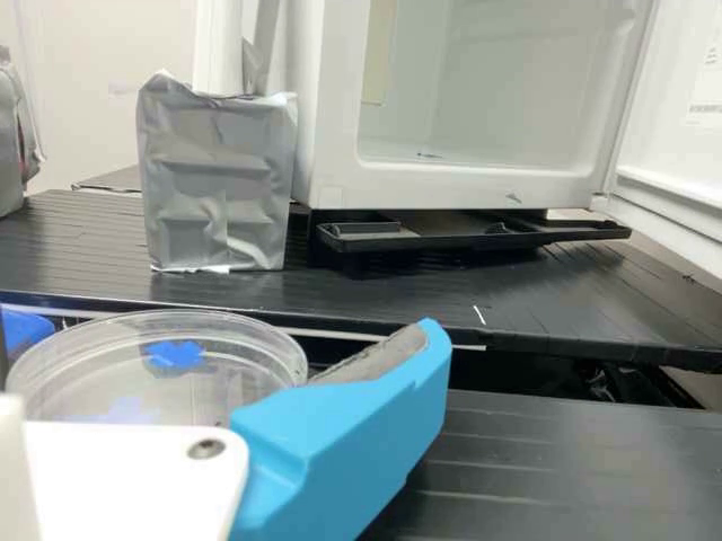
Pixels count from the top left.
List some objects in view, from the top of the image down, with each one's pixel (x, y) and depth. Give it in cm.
white mini fridge: [610, 107], 46.4 cm
silver foil bag: [19, 154], 42.7 cm
silver foil bag: [217, 174], 31.6 cm
black plastic tray: [399, 230], 39.7 cm

